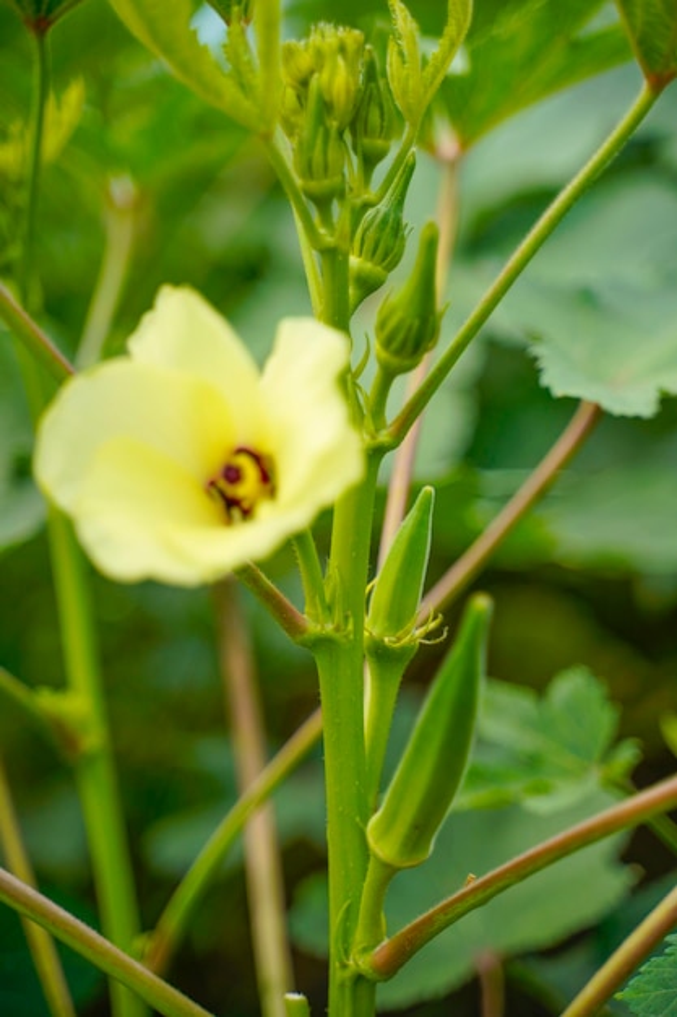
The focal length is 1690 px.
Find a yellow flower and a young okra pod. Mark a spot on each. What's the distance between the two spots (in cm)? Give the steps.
Yellow flower: at (200, 445), depth ≈ 36.7 cm
Young okra pod: at (435, 749), depth ≈ 39.9 cm
Offset in the image plane ≈ 8.8 cm
Depth offset = 39.9 - 36.7 = 3.2 cm
Distance = √(offset in the image plane² + depth offset²) = √(8.8² + 3.2²) = 9.4 cm
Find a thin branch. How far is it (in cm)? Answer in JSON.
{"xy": [523, 257], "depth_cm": 43.0}
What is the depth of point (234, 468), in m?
0.376
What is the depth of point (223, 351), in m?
0.355
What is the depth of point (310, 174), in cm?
40.8
